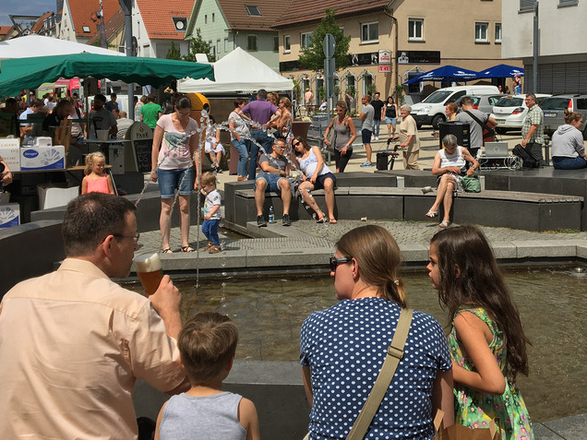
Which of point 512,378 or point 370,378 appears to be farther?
point 512,378

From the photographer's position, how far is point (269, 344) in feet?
23.4

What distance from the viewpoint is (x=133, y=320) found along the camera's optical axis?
2875 mm

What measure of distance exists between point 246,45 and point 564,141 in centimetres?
6207

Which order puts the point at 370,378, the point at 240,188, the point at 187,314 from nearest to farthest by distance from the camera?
the point at 370,378
the point at 187,314
the point at 240,188

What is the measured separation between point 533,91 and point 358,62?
664 inches

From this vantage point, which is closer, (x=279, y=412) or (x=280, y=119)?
(x=279, y=412)

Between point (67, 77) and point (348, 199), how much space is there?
592 cm

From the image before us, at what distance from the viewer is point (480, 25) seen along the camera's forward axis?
55059mm

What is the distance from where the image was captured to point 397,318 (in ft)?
9.24

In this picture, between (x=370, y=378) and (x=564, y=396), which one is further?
(x=564, y=396)

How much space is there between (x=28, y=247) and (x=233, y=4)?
66808 mm

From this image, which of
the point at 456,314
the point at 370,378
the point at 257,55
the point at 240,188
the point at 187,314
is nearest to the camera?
the point at 370,378

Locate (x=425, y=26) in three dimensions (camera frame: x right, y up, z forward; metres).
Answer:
(8.13, 12.00, 52.65)

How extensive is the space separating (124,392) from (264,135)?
591 inches

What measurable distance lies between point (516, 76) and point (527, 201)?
117 ft

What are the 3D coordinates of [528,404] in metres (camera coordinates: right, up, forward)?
(1.55, -1.22, 5.61)

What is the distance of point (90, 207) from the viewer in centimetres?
307

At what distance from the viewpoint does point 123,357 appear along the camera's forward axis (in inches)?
114

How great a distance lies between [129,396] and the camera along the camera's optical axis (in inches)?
119

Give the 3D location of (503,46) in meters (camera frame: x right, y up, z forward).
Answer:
(10.68, 8.84, 43.10)

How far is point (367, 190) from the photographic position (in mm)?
13232

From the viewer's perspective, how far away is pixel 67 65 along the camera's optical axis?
14936mm
